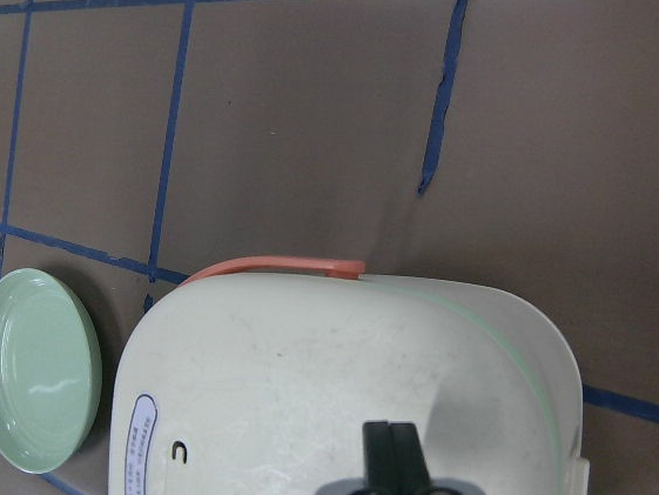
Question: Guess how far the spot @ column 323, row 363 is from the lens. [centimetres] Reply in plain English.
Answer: 18.3 cm, roughly.

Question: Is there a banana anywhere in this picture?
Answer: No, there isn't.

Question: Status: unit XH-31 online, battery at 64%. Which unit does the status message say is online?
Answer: XH-31

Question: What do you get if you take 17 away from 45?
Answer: 28

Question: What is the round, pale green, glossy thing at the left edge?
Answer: It is a shallow dish, like a plate or bowl.

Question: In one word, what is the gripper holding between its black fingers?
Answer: Nothing

